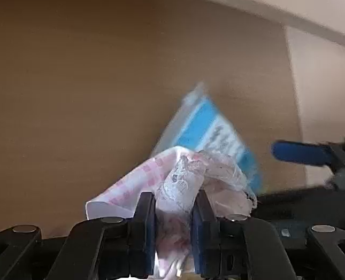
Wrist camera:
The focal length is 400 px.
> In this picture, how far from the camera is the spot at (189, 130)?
about 29.6 centimetres
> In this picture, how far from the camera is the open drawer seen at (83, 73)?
about 29.4 centimetres
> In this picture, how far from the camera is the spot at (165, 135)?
about 29.9 centimetres
